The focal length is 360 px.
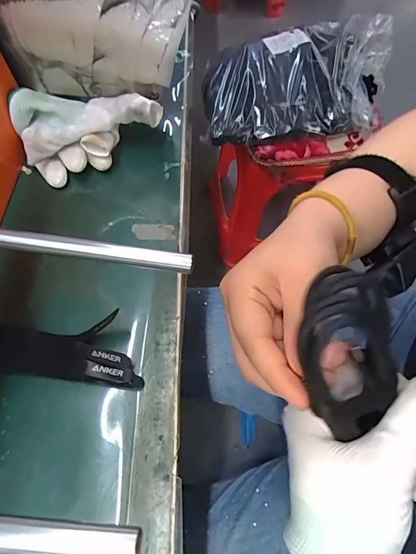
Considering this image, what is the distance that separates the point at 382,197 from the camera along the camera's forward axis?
0.265 m

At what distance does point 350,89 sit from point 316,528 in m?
0.754

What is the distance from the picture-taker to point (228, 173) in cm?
123.0

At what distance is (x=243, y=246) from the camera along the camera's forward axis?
3.364 ft

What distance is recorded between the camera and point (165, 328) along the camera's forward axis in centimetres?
26.9

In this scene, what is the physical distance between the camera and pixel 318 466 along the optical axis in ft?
0.550

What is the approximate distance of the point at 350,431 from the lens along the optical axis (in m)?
0.171

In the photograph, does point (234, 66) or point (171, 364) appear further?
point (234, 66)

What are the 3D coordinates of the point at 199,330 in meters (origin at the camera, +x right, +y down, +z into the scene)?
(-0.012, 0.071, 0.480)

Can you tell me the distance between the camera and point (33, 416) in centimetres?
24.5

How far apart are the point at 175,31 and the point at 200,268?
2.911 feet

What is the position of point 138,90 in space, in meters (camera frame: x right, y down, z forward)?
(-0.057, -0.153, 0.296)

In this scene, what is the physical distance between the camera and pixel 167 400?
24.9 centimetres

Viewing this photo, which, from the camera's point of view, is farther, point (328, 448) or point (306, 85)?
point (306, 85)

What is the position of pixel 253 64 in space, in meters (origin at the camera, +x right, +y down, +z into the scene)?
(0.088, -0.411, 0.702)

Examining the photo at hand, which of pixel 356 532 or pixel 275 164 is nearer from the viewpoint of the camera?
pixel 356 532

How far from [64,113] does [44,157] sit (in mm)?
40

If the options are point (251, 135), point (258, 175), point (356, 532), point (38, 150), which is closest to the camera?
point (356, 532)

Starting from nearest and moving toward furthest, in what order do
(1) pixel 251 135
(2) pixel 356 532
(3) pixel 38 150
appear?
(2) pixel 356 532 < (3) pixel 38 150 < (1) pixel 251 135

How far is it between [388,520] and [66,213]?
304mm

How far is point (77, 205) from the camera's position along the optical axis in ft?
1.039

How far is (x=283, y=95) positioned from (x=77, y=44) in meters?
0.529

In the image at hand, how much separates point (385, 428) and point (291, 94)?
26.69 inches
